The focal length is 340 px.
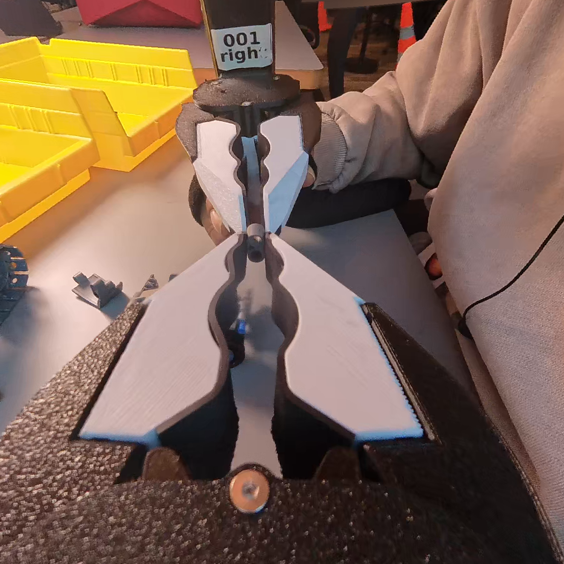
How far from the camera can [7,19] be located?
729 mm

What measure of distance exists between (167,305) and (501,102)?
247 mm

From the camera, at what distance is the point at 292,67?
624mm

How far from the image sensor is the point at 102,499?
0.050m

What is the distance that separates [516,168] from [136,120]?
0.554m

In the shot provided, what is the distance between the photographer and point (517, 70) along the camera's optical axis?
8.55 inches

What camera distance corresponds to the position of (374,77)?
10.461 ft

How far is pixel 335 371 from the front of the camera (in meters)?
0.078

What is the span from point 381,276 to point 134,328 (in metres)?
0.266

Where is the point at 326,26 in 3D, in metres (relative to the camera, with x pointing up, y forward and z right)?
(2.230, 2.968, 0.369)

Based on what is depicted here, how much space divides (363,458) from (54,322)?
275mm

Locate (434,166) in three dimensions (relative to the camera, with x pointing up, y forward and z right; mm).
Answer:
(130, 394, 168)

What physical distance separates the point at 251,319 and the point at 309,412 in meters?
0.207

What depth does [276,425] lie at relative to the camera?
0.695 feet

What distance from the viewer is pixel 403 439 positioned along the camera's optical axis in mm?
66

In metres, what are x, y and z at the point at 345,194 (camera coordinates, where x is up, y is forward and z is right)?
(0.096, 0.378, 0.067)

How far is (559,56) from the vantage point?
0.652 feet
